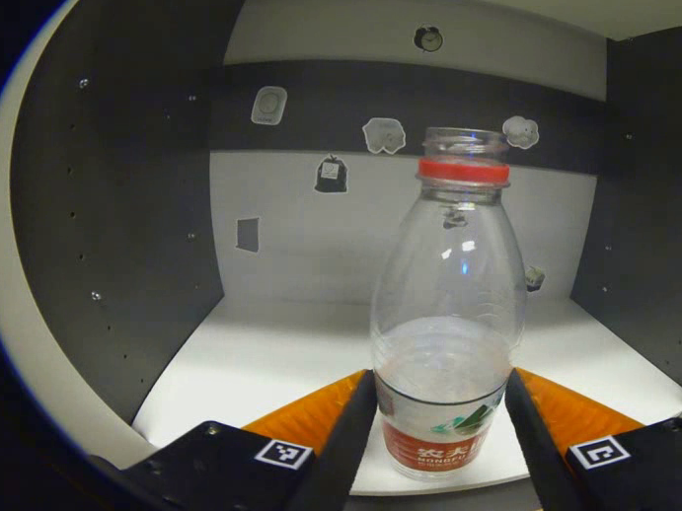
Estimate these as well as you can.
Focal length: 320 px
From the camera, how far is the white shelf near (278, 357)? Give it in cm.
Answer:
29.3 centimeters
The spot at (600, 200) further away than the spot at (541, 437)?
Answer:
Yes
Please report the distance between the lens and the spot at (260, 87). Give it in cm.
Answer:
29.3 centimeters
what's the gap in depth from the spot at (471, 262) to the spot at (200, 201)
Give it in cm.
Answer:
24.4 centimeters
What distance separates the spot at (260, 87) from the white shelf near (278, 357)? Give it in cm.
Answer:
31.0 centimeters
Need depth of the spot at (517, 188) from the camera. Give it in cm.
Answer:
30.9 centimeters
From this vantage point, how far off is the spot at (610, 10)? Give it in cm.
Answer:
13.7 centimeters
